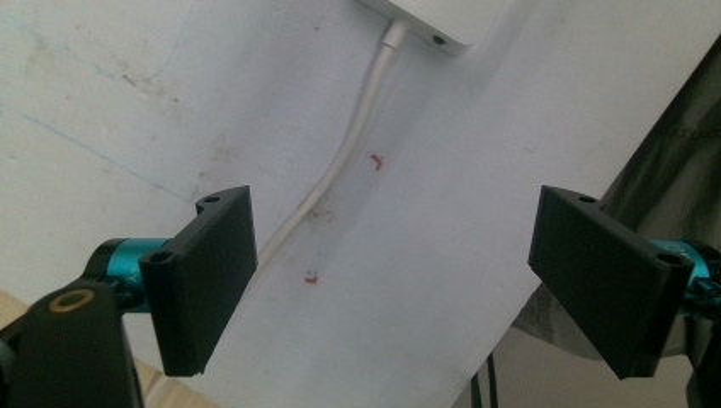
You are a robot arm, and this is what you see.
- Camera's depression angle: 79 deg
